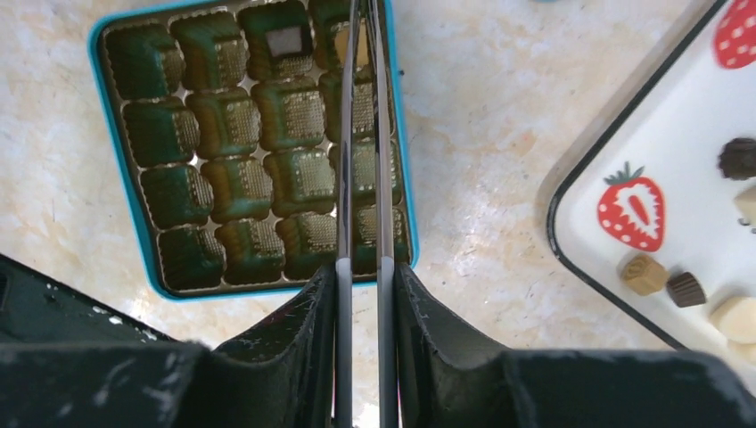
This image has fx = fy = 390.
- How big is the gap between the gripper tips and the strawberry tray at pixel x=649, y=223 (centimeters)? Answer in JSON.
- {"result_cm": 24.0}
